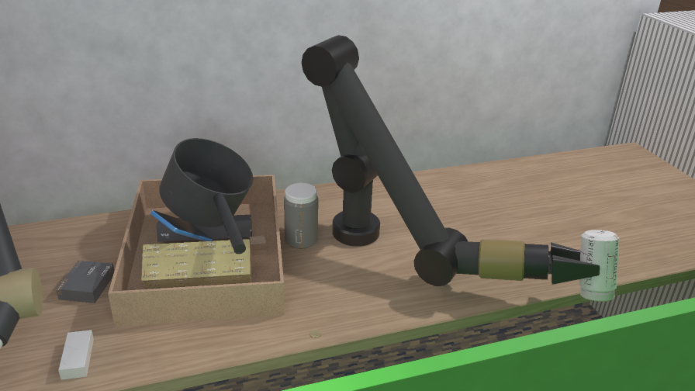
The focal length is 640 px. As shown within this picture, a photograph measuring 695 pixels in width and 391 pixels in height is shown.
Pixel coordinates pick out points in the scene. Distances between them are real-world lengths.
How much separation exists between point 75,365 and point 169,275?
0.722ft

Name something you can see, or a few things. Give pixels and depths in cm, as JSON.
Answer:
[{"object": "jar", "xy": [606, 259], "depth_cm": 110.5}, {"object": "block", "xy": [257, 245], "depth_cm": 131.4}, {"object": "box", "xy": [194, 264], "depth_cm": 117.8}]

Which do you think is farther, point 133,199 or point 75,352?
point 133,199

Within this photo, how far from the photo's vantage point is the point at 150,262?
117.2 centimetres

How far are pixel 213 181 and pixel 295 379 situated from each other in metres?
0.723

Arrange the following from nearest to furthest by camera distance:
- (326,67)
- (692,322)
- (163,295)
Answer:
(692,322)
(163,295)
(326,67)

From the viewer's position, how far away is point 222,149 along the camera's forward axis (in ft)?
4.502

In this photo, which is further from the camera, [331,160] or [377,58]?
[331,160]

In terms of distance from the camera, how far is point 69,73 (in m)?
1.403

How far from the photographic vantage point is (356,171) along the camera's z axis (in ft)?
4.190

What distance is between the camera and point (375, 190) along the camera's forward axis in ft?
5.174

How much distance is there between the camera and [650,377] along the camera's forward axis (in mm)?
807

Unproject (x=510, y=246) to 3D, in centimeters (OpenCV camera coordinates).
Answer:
(29.4, 9.2, 115.7)

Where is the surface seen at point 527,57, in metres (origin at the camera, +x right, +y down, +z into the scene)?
(0.495, -0.380, 1.762)

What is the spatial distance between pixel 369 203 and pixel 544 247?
376mm

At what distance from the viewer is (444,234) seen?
3.921 feet

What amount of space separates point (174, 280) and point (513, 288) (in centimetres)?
65.0

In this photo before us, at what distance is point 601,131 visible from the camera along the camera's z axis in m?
1.985
